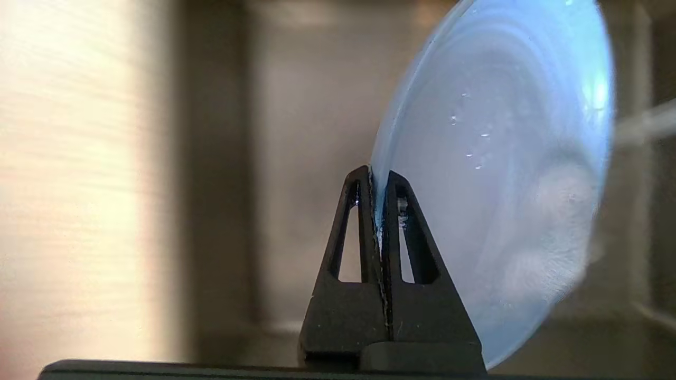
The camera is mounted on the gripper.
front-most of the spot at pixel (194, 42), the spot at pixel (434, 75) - The spot at pixel (434, 75)
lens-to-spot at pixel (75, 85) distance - 185 millimetres
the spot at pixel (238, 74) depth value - 324 millimetres
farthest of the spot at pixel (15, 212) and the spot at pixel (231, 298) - The spot at pixel (231, 298)
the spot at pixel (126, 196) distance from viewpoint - 189 millimetres
